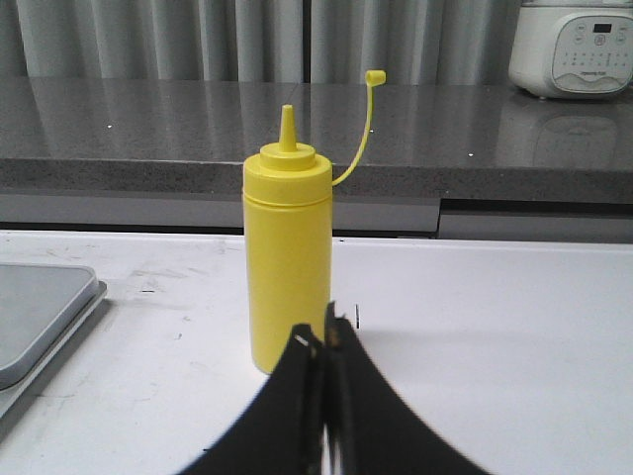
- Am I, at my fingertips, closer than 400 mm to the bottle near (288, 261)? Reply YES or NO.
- YES.
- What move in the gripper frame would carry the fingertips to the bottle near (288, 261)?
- 22 mm to the left, 67 mm down, 201 mm forward.
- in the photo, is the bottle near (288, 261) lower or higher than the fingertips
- Higher.
